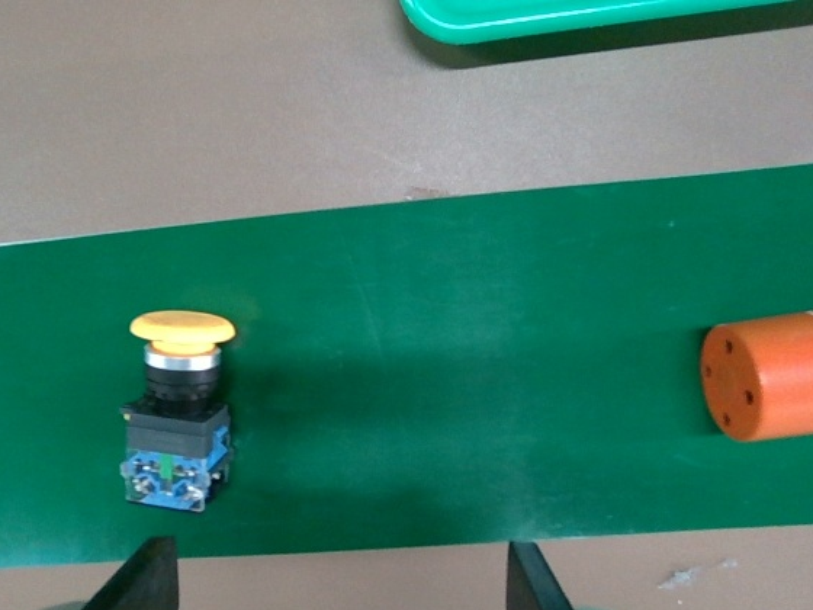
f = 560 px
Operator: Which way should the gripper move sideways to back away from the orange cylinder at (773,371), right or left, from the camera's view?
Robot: Left.
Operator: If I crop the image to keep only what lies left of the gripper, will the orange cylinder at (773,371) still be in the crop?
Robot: No.
